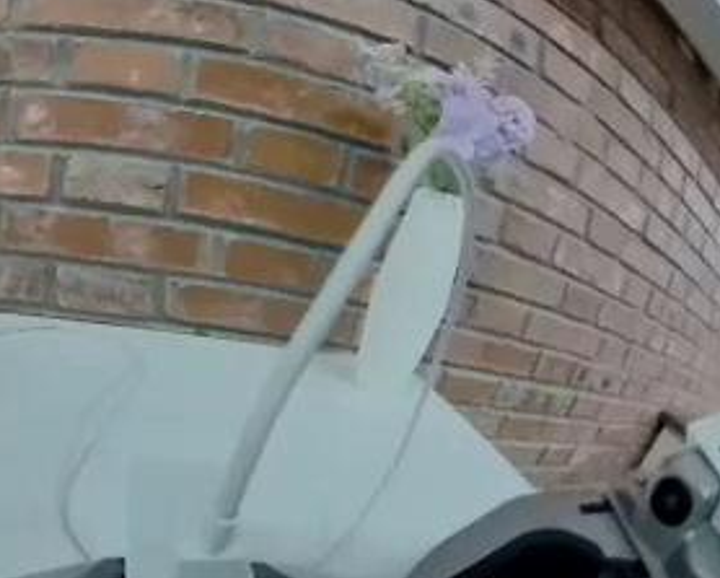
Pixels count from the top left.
Measured from the camera, the point at (84, 110) is 31 centimeters away.
From where the picture was taken, the point at (130, 219) is about 36 centimeters away.
The point at (363, 208) lies at roughly 48 centimeters from the camera.
The straight-line distance between the point at (84, 110) and the point at (255, 286) is 26 centimeters.
